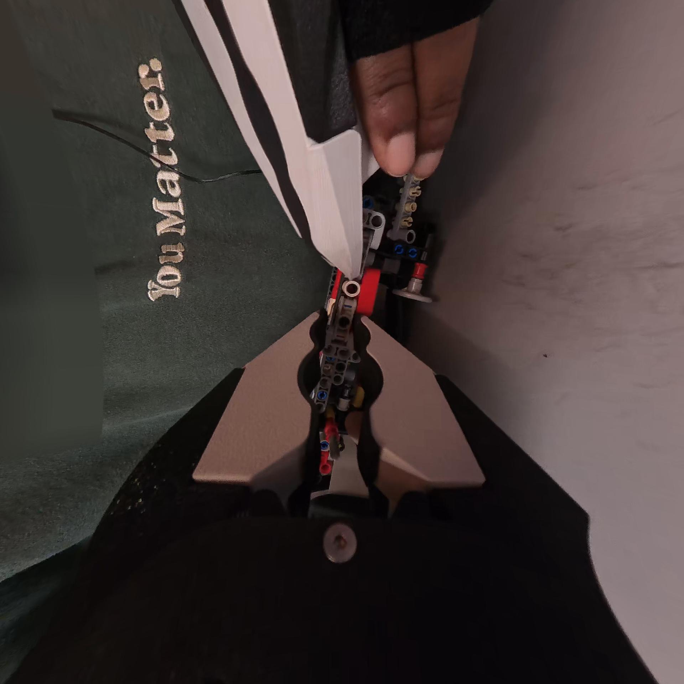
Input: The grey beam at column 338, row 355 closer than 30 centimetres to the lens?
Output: Yep.
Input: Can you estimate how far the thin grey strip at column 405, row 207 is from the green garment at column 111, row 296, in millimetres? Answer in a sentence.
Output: The real-world distance between the green garment at column 111, row 296 and the thin grey strip at column 405, row 207 is approximately 168 millimetres.
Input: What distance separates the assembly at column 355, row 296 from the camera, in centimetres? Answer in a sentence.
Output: Relative to the camera, the assembly at column 355, row 296 sits at a depth of 14.1 centimetres.
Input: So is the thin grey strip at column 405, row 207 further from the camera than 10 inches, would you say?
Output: Nope.
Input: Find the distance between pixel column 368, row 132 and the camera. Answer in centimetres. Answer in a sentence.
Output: Pixel column 368, row 132 is at a depth of 8.9 centimetres.
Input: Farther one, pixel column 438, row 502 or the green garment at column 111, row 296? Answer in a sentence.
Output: When pixel column 438, row 502 and the green garment at column 111, row 296 are compared by camera distance, the farther is the green garment at column 111, row 296.
